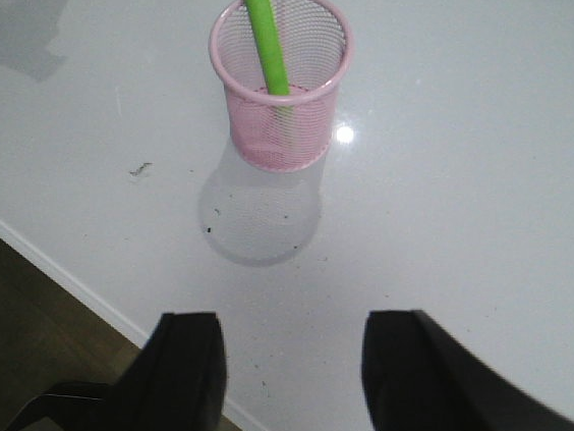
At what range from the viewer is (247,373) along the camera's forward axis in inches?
13.09

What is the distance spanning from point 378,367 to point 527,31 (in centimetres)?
44.4

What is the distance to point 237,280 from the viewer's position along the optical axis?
35.7 cm

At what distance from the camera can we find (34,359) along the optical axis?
1.079 m

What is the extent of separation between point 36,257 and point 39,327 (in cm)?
85.5

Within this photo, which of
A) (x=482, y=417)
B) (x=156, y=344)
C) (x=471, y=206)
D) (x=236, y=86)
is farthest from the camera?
(x=471, y=206)

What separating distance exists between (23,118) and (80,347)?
808 millimetres

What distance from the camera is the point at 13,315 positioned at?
1.116m

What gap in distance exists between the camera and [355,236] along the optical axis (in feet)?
1.216

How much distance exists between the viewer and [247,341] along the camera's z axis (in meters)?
0.340

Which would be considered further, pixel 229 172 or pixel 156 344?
pixel 229 172

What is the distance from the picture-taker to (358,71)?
1.407 feet

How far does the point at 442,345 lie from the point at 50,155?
37.6cm

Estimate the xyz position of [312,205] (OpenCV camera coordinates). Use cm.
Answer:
(2.0, -0.8, 38.0)

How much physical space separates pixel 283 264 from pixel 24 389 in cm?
94.2

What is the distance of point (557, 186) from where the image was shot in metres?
0.388

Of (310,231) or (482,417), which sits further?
(310,231)

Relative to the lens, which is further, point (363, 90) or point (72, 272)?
point (363, 90)

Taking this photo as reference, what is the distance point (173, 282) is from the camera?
0.356m

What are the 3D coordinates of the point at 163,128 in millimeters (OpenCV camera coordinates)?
(-100, -70, 405)

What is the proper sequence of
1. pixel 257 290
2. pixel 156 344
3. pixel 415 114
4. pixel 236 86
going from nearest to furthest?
1. pixel 156 344
2. pixel 236 86
3. pixel 257 290
4. pixel 415 114

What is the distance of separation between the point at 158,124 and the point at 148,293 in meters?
0.140

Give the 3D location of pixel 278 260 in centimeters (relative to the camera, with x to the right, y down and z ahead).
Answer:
(-0.6, 3.3, 36.3)
